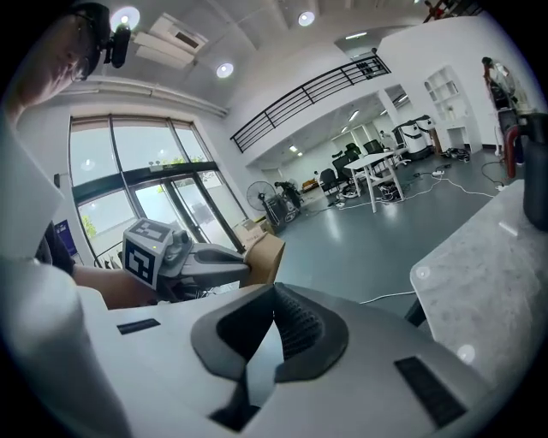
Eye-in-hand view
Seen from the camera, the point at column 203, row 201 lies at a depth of 2.87m.
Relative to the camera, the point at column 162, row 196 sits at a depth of 2.01m.
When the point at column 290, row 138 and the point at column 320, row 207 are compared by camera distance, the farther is the point at column 290, row 138.
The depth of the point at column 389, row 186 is 1.78m.
